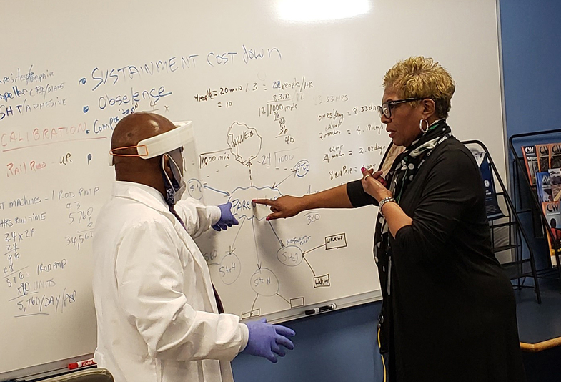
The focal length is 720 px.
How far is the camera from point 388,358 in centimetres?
223

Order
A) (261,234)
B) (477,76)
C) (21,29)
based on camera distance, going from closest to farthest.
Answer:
(21,29)
(261,234)
(477,76)

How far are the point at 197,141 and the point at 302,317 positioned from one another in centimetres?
75

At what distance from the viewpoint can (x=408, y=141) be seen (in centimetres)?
216

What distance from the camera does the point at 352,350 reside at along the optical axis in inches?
108

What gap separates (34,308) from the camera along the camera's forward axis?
2073mm

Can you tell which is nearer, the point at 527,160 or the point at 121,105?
the point at 121,105

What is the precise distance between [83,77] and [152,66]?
0.73 feet

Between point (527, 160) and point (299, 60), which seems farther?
point (527, 160)

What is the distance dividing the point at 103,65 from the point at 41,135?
29 centimetres

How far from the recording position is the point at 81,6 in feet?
6.99

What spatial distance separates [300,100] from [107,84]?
698 mm

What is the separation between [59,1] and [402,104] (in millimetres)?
1053

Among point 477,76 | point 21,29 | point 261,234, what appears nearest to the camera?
point 21,29

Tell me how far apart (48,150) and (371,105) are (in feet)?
3.94

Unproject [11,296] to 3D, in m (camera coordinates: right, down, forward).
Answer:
(-0.77, 0.30, 2.04)

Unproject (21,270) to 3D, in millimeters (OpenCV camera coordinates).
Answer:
(-744, 229, 2051)

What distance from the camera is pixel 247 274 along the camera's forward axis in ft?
8.06

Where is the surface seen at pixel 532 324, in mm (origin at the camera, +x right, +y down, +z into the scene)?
(940, 496, 2674)

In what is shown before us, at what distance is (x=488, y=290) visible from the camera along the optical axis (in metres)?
2.09

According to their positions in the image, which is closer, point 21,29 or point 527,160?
point 21,29

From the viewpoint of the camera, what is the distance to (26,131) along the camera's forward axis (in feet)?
6.73

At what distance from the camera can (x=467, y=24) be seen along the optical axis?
9.73ft
